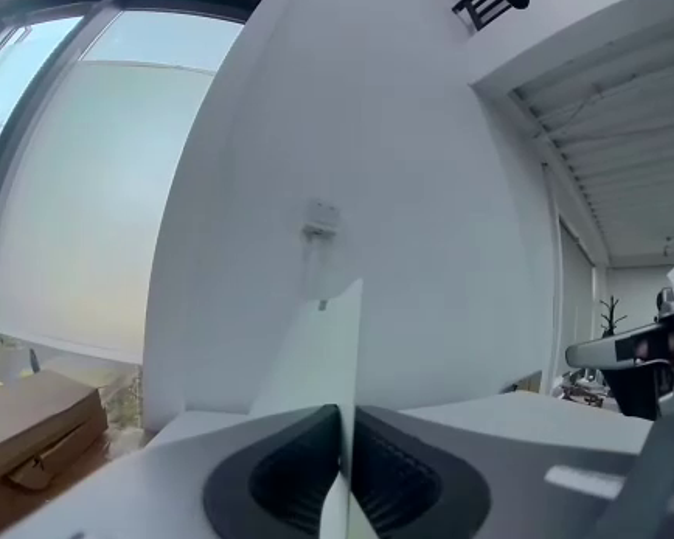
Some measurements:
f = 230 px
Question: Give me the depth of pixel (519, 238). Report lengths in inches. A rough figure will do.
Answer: 48 in

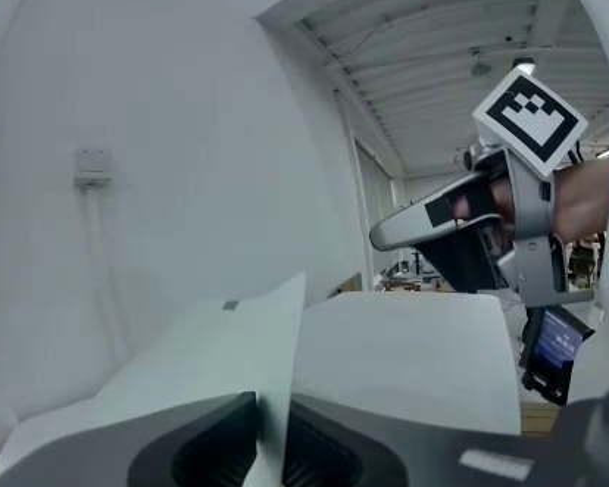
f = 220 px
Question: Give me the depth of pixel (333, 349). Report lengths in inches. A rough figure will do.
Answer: 19 in

